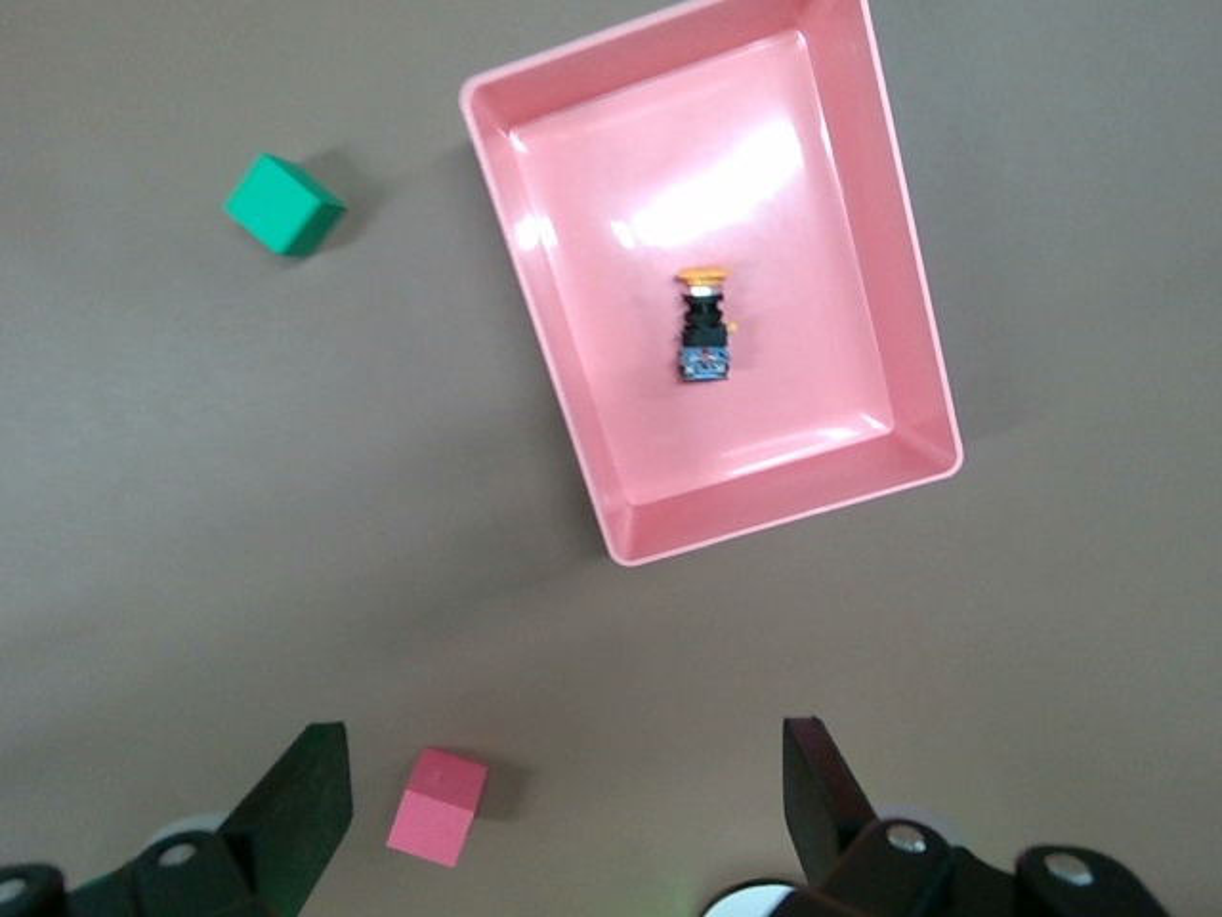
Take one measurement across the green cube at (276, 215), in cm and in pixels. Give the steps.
Physical size ≈ 5.5 cm
Edge pixels: (259, 237), (308, 176)
Size in the image = √((308 − 259)² + (237 − 176)²) = 78 px
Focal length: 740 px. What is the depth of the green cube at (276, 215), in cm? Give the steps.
Depth = focal length × physical size ÷ size in the image = 740 × 5.5 ÷ 78 = 52.2 cm
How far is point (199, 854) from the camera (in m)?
0.103
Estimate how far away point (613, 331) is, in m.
0.567
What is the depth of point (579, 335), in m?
0.569
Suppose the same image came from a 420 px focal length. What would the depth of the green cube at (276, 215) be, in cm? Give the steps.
Depth = focal length × physical size ÷ size in the image = 420 × 5.5 ÷ 78 = 29.6 cm
